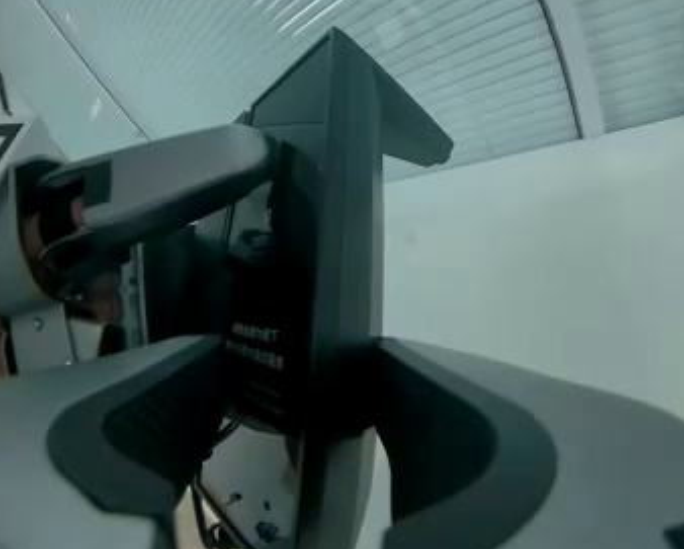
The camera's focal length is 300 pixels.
Which is the more faraway one, the telephone seen at <318, 353> or the spot at pixel <515, 130>? the spot at pixel <515, 130>
Which is the more faraway one, the spot at pixel <484, 187> or the spot at pixel <102, 124>? the spot at pixel <102, 124>
Which is the more faraway one, the spot at pixel <328, 152> or the spot at pixel <523, 329>? the spot at pixel <523, 329>
Which is the more faraway one, the spot at pixel <264, 59> or the spot at pixel <286, 29>? the spot at pixel <264, 59>
